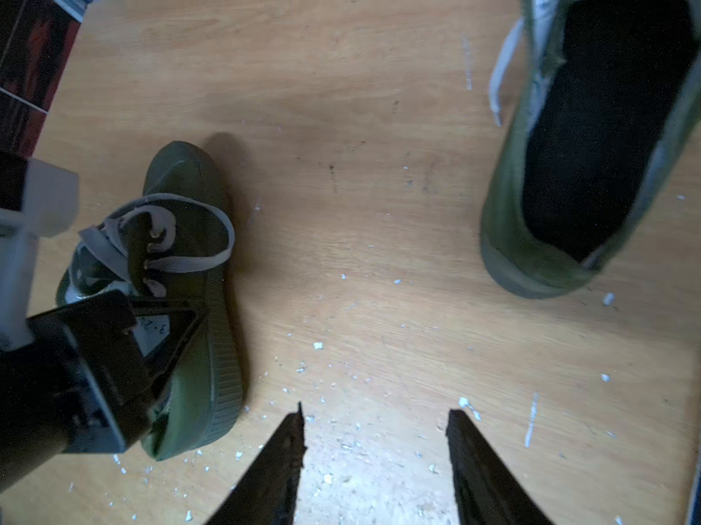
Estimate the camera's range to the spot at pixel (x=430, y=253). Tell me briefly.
Its depth is about 224 mm.

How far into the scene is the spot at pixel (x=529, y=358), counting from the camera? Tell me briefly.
The spot at pixel (x=529, y=358) sits about 187 mm away.

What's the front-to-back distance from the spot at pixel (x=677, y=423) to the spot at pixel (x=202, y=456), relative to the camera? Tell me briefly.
Roughly 111 mm farther from the camera.

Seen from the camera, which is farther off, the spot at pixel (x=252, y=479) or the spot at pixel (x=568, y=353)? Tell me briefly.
The farther one is the spot at pixel (x=568, y=353).

